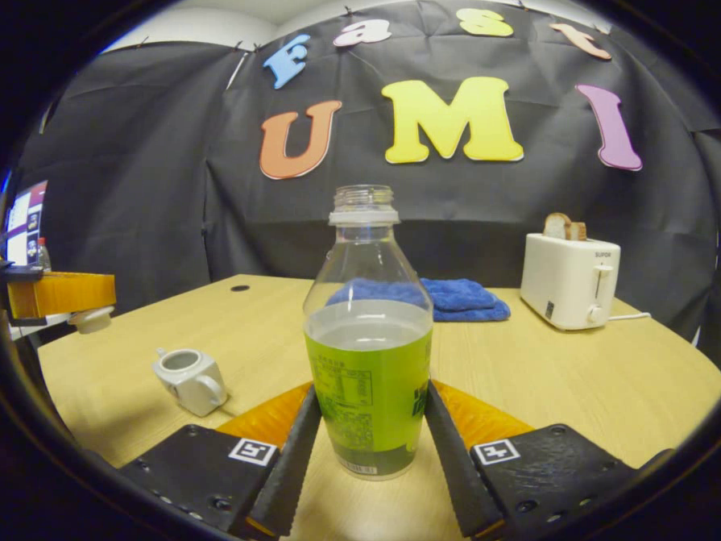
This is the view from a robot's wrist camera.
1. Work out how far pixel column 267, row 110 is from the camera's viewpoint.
812 mm
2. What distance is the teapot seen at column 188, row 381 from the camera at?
166 mm
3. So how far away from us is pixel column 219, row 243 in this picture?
944 mm
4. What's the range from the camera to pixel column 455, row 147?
528 mm
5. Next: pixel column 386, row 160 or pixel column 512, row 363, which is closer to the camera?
Pixel column 512, row 363
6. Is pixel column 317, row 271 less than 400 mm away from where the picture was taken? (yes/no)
No
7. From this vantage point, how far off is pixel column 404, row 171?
598 mm
